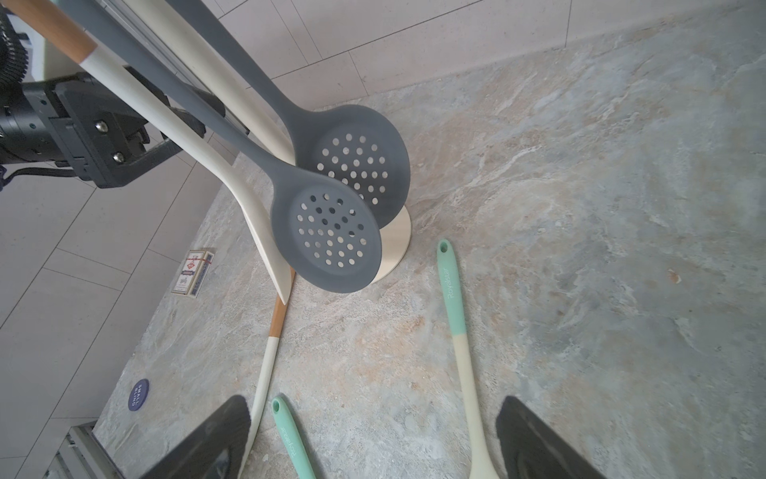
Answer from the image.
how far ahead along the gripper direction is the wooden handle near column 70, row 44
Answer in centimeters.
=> Estimated 10.3 cm.
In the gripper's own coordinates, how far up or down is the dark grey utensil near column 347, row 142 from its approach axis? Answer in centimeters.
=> You'd move 6.4 cm up.
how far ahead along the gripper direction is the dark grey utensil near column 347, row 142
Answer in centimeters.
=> Estimated 18.5 cm.
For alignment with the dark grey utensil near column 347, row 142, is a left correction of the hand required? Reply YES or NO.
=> YES
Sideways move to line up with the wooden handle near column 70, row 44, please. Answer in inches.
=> It's 6.1 in to the left.
